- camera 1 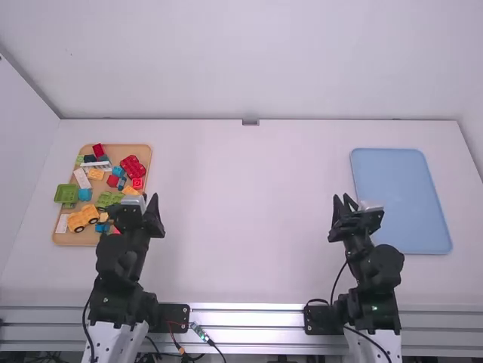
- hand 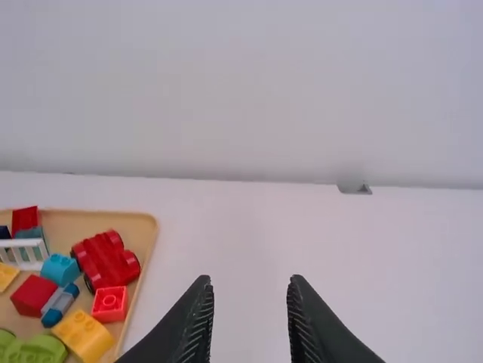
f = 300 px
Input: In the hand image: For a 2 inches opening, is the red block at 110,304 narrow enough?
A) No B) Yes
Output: B
